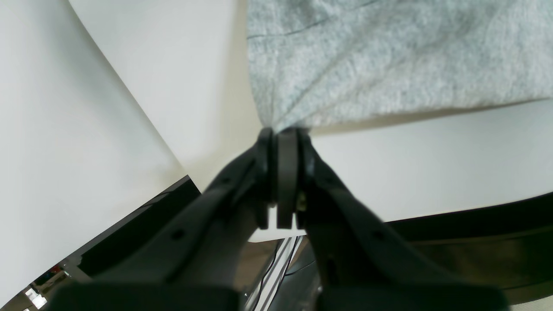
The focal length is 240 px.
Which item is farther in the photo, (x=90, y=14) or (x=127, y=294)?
(x=90, y=14)

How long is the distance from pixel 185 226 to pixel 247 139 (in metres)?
0.226

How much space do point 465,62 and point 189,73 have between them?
0.262m

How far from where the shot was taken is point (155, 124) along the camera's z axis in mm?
331

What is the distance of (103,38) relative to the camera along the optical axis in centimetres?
31.4

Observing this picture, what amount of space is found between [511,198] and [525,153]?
0.130ft

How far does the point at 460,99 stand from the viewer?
0.482ft

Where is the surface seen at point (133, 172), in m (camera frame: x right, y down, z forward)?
(-0.300, 0.030, 0.476)

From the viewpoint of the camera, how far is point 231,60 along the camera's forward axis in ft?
0.812

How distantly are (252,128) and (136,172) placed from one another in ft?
1.111

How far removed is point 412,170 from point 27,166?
56.3 cm

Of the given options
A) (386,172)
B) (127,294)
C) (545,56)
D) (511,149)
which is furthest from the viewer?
(386,172)

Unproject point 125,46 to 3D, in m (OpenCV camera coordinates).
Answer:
(-0.202, -0.145, 0.301)

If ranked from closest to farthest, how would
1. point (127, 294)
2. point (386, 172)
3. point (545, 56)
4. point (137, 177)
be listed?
point (127, 294)
point (545, 56)
point (386, 172)
point (137, 177)

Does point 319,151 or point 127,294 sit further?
point 319,151

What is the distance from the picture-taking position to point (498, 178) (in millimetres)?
182

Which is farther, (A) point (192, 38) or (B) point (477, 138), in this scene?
(A) point (192, 38)

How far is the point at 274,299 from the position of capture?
2.015 ft

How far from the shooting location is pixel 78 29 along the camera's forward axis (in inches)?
15.42

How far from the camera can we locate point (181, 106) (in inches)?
11.84

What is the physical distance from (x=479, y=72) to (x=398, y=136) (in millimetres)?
78

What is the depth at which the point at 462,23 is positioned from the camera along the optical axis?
0.130 m

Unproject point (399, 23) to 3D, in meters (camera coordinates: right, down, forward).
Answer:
(0.070, -0.080, 0.138)
